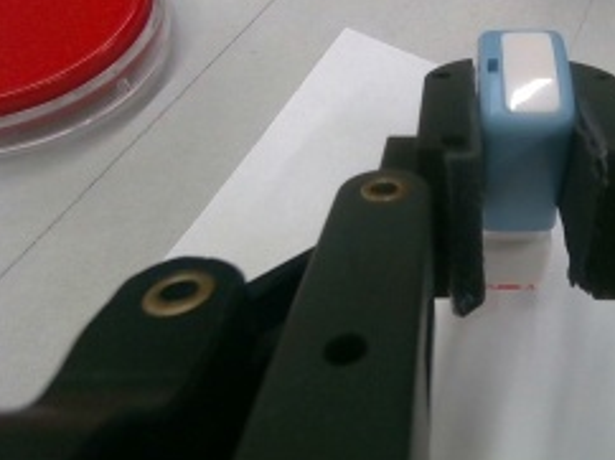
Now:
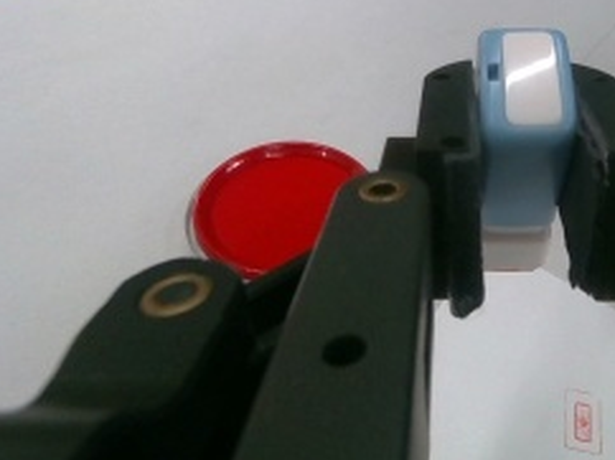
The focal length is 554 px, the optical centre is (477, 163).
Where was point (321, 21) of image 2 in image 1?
out of view
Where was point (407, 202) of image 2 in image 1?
on the gripper
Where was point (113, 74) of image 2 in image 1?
out of view
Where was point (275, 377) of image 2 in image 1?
on the gripper
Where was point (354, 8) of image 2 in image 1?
out of view
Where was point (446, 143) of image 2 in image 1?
on the gripper
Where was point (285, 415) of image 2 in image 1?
on the gripper
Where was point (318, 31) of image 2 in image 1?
out of view
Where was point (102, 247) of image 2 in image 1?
out of view
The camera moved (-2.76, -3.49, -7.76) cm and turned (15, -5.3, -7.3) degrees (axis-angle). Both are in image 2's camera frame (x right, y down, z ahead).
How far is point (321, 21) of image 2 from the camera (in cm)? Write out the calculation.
Match in image 1: out of view, so can't triangulate
Depth by eye ≈ 36.4 cm
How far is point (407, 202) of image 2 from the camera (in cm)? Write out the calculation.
Match in image 1: it moves with the camera, so can't triangulate
Depth by eye ≈ 7.2 cm
